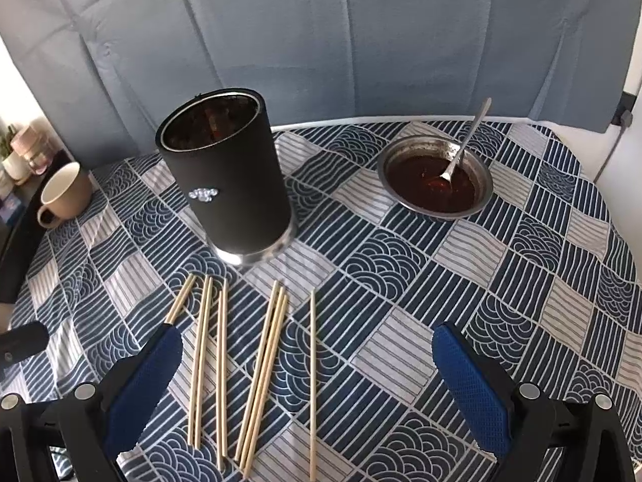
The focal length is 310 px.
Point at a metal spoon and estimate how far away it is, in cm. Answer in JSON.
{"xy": [463, 145], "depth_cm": 36.9}
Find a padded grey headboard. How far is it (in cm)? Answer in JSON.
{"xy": [329, 14], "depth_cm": 33.9}
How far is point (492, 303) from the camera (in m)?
0.286
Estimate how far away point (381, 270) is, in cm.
33.1
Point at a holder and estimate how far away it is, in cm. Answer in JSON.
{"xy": [228, 186], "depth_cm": 27.3}
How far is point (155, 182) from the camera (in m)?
0.482
